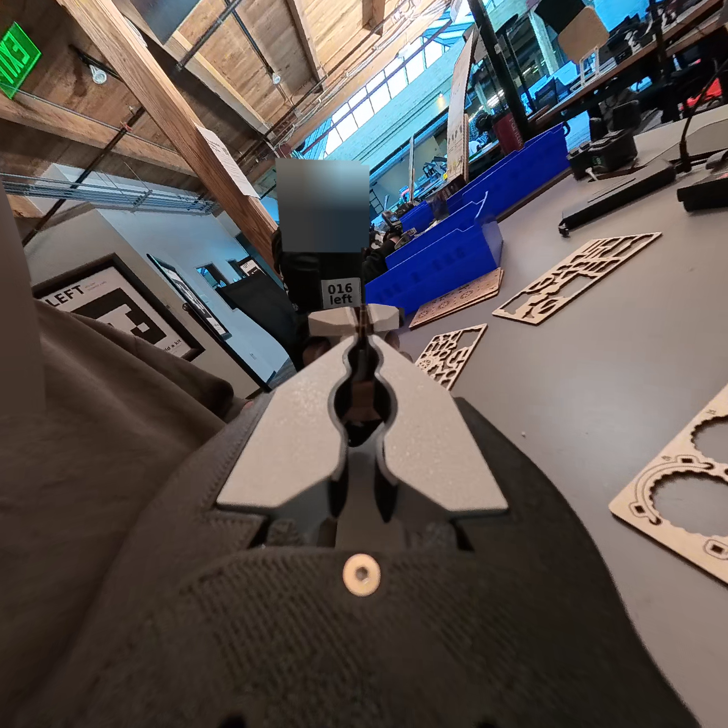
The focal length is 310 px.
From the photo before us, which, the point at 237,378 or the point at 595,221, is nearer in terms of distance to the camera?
the point at 595,221

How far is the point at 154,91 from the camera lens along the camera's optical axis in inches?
64.70

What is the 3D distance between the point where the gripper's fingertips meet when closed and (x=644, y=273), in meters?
0.32

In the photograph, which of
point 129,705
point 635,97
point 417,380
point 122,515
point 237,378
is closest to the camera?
point 129,705

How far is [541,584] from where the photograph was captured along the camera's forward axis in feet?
0.17

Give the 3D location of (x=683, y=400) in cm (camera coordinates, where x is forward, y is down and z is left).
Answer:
(18.5, 2.2, -19.4)

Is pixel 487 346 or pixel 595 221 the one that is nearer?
pixel 487 346

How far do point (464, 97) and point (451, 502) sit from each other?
141.4 centimetres

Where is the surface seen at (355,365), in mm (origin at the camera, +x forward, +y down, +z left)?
(127, 1, 4)

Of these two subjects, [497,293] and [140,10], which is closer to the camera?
[497,293]

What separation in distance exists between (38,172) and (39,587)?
5.16 meters

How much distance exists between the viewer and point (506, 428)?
252mm

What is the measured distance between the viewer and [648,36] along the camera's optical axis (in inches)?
64.75

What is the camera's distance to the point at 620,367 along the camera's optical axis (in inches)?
9.11

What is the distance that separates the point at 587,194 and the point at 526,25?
6363 millimetres

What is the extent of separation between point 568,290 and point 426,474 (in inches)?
14.93

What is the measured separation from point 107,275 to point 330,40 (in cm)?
596.6

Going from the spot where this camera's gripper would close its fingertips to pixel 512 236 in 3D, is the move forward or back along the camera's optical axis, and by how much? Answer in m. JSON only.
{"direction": "forward", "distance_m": 0.494}

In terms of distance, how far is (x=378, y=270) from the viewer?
48.05 inches

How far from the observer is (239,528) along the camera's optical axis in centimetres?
6.0

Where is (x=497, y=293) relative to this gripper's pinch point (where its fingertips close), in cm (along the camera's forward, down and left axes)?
(30.8, -9.2, -20.2)

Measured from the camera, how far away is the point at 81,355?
259 millimetres

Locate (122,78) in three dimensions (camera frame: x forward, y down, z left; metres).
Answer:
(1.629, -1.521, 1.287)

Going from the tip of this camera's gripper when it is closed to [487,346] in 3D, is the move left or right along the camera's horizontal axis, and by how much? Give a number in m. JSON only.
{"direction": "right", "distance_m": 0.148}

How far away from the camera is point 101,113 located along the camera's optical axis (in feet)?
10.53

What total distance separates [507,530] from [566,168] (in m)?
1.06

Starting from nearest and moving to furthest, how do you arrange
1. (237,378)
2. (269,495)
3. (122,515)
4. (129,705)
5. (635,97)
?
(129,705), (269,495), (122,515), (635,97), (237,378)
